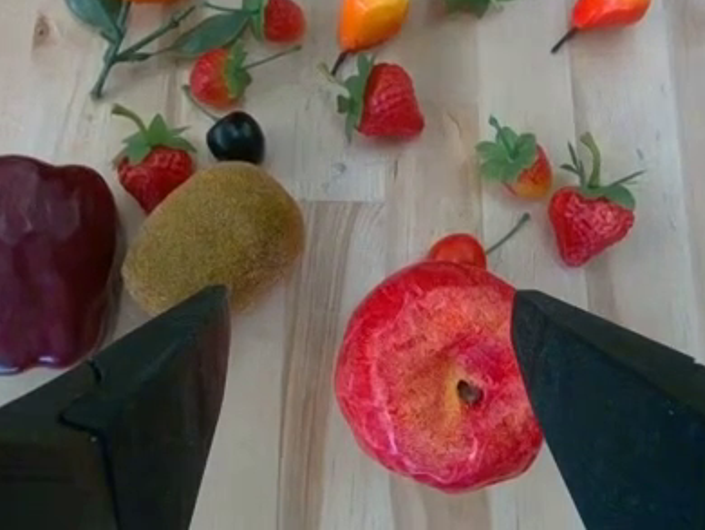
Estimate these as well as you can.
- If your gaze crosses the photo side to side and lands on the big magenta-red fruit at pixel (438, 371) earlier than the brown kiwi, which edge is it heading toward, right or left?
- Left
- If the photo is rotated 180 degrees, on which side of the big magenta-red fruit at pixel (438, 371) does the brown kiwi appear, right or left?
- Right
- A graduated filter darkens the photo progressively toward its bottom edge. Which of the brown kiwi or the big magenta-red fruit at pixel (438, 371) gets darkened more?
- The big magenta-red fruit
